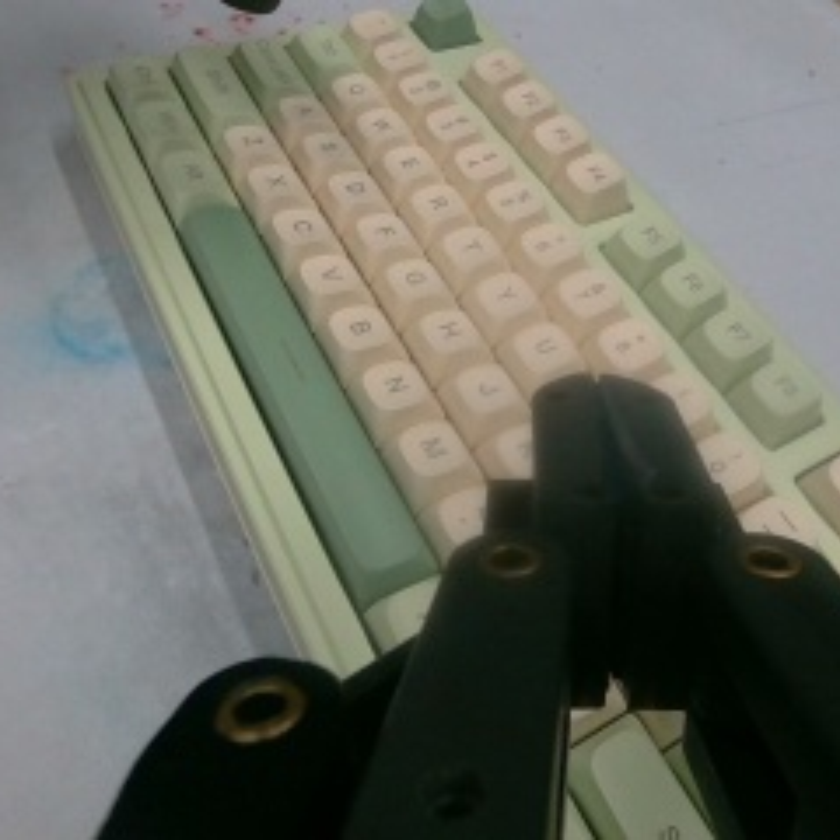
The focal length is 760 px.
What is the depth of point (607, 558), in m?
0.083
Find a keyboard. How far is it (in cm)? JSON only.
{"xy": [407, 253], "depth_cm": 20.1}
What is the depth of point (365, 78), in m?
0.239
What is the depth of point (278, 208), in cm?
20.3
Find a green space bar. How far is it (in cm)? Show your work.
Location: (358, 509)
Endpoints: (267, 416), (335, 380)
Size in pixels = √((335 − 267)² + (416 − 380)²) = 77 px
Physical size ≈ 1.7 cm
Distance from the camera = focal length × physical size ÷ size in pixels = 760 × 1.7 ÷ 77 = 16.8 cm
